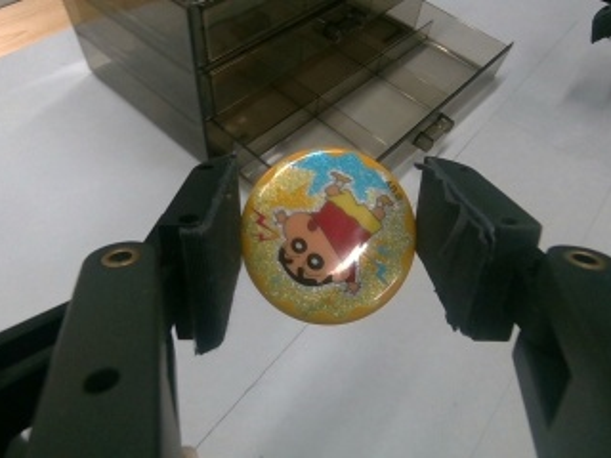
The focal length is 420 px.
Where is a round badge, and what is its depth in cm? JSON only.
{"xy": [327, 216], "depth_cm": 9.3}
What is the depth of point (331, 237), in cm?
9.3
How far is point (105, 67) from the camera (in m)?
0.270
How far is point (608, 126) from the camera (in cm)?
31.7
